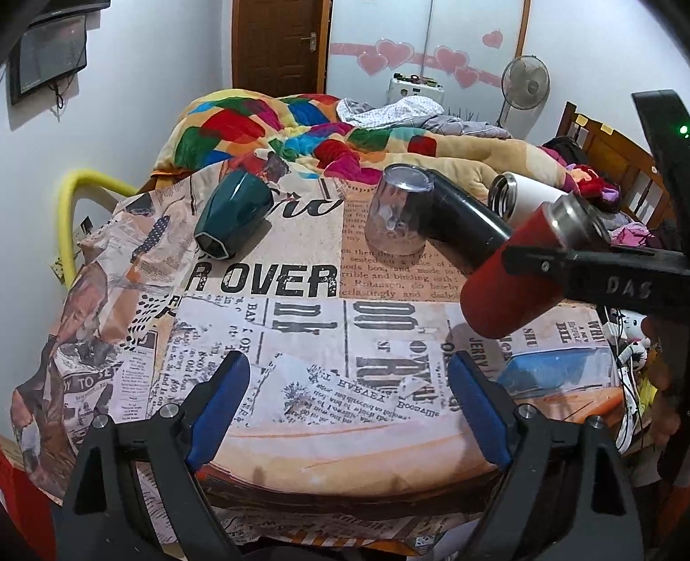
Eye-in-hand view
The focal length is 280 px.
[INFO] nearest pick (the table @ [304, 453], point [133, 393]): the table @ [304, 453]
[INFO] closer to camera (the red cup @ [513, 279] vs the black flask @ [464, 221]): the red cup
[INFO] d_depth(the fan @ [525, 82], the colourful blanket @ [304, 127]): 0.298 m
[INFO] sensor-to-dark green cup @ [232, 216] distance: 0.262 m
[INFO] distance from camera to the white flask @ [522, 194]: 0.290 m
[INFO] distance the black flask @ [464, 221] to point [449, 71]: 2.094 m
